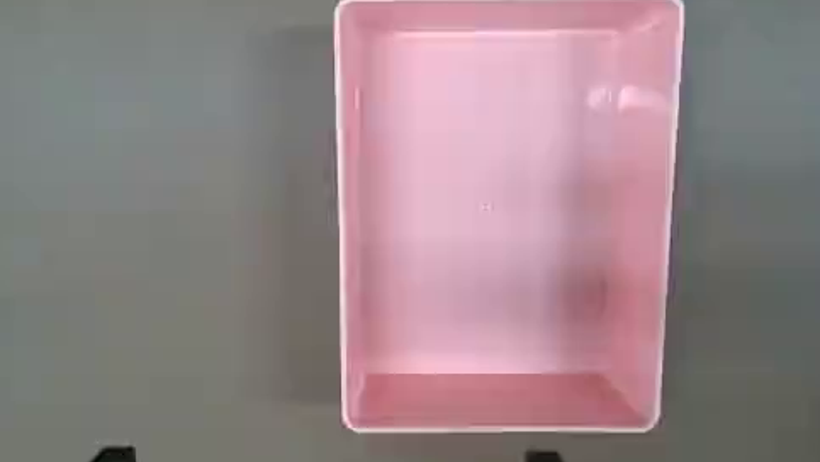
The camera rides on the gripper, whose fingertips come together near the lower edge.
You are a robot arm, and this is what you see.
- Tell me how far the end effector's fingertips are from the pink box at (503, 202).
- The fingertips are 44.9 centimeters from the pink box at (503, 202).
